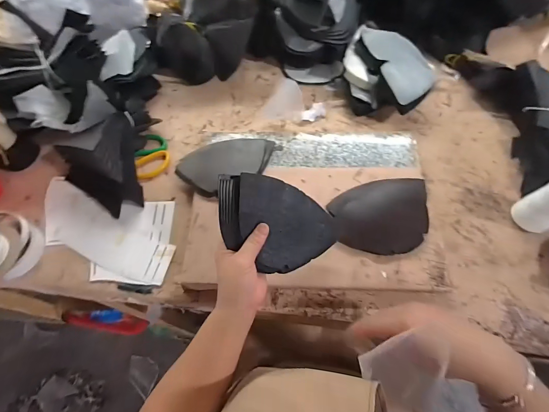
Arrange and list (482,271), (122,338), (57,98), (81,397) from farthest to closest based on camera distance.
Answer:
(122,338), (81,397), (57,98), (482,271)

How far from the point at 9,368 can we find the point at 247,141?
127.7cm

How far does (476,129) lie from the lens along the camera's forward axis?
58.0 cm

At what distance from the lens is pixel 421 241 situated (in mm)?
458

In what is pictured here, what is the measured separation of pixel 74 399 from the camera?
3.303 feet

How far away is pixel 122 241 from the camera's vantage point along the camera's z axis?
19.67 inches

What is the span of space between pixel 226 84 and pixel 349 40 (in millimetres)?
284

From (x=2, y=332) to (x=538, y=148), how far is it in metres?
1.675

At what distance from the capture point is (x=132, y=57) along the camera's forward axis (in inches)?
23.46

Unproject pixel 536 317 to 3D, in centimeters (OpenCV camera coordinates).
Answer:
(37.0, 15.8, 42.1)

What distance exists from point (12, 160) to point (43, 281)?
0.823 feet

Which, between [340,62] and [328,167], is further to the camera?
[340,62]

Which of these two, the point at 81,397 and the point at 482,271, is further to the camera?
the point at 81,397

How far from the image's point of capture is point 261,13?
2.068 feet

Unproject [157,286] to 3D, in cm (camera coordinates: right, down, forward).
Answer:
(-18.5, 12.7, 46.4)

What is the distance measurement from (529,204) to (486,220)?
59mm

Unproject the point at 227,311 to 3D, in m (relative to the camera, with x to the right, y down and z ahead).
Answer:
(-0.058, 0.128, 0.358)

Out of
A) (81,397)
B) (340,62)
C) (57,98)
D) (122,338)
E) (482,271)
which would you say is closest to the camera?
(482,271)

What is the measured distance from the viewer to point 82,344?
112.2 centimetres

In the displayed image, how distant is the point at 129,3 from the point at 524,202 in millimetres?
927

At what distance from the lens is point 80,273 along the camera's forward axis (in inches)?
19.07

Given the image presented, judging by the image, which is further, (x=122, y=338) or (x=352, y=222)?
(x=122, y=338)

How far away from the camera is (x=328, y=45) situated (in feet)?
2.060
